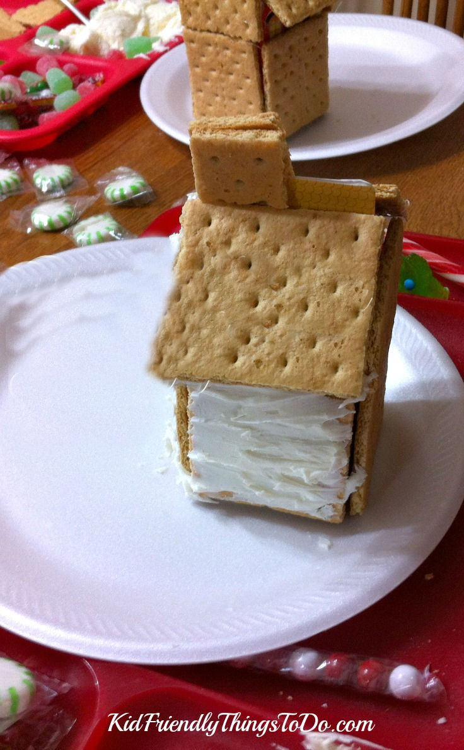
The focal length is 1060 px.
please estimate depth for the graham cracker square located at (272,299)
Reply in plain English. The camera is separated from the graham cracker square located at (272,299) by 32.1 cm.
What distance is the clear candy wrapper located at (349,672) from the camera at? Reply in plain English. Looking through the camera, the clear candy wrapper located at (349,672) is about 32.9 cm away.
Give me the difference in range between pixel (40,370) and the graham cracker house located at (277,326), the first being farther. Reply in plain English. The distance from the camera to pixel (40,370) minus the distance to the graham cracker house located at (277,326) comes out to 13.4 cm.
